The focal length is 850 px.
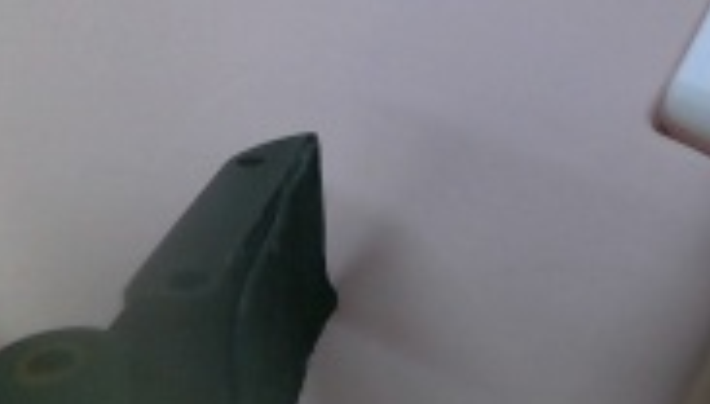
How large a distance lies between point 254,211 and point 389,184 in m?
0.038

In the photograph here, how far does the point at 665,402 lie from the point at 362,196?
49 mm

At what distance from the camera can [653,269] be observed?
9.5 centimetres

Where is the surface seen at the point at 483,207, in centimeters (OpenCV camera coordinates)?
(1.7, 0.1, 11.0)

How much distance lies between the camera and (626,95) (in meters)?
0.106

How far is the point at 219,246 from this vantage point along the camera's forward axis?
7.9 cm

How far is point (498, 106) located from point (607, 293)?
0.104 feet

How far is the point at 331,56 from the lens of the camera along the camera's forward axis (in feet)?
0.445

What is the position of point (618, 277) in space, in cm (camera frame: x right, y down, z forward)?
(3.1, 0.9, 9.6)

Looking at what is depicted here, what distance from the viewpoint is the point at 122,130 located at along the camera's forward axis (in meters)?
0.159

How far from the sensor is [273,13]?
0.483 feet

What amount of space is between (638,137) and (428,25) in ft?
0.131

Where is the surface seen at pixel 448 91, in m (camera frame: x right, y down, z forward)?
(0.014, -0.016, 0.121)

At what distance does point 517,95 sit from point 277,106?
4.1 cm

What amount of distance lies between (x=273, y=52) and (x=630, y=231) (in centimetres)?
7.1

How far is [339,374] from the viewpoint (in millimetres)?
110

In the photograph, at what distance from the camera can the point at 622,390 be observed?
0.308 feet

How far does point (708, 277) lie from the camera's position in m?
0.093
